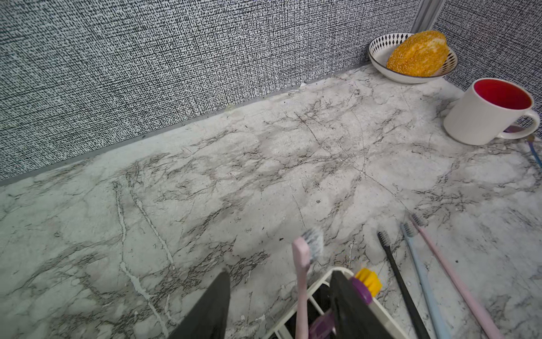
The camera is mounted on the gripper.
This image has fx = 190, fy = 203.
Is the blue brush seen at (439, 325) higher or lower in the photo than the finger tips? The blue brush seen at (439, 325) is lower in the photo.
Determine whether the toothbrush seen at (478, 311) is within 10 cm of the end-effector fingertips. No.
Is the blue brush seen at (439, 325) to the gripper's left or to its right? Looks like right.
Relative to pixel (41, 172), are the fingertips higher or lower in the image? The fingertips are lower in the image.
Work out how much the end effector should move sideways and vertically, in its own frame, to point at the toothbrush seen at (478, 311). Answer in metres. It's 0.240 m right and 0.151 m down in the gripper's frame.
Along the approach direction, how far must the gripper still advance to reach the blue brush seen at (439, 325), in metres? Roughly 0.057 m.
